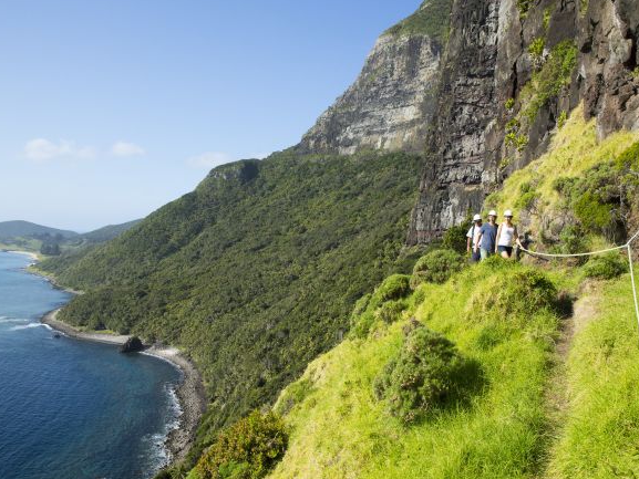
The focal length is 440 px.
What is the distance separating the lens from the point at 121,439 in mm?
66379

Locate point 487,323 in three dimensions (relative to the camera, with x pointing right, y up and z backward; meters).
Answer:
(3.93, -1.97, -10.55)

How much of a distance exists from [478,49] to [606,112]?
48.8 m

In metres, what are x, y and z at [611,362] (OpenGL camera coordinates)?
(4.55, -1.91, -7.10)

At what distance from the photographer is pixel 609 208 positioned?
529 inches

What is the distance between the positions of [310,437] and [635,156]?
491 inches

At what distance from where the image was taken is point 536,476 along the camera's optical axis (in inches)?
235

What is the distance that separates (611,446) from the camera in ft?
17.5

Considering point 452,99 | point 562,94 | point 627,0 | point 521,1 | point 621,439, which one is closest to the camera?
point 621,439

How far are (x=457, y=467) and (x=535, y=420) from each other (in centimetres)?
142

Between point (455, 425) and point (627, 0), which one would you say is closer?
point (455, 425)

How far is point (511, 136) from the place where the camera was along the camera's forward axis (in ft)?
113

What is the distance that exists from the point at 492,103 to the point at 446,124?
9349 mm

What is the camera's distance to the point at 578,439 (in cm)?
586

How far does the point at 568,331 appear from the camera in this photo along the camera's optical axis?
9680 millimetres

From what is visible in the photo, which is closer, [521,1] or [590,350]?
[590,350]

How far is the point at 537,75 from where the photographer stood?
32406mm

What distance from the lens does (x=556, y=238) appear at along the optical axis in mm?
15487

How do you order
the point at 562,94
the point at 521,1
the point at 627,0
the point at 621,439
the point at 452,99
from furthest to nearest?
1. the point at 452,99
2. the point at 521,1
3. the point at 562,94
4. the point at 627,0
5. the point at 621,439

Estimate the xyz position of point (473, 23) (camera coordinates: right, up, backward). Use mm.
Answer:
(20991, 29534, -60777)

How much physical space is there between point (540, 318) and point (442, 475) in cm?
499

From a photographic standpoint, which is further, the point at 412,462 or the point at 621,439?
the point at 412,462

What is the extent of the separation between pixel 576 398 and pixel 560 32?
3095 centimetres
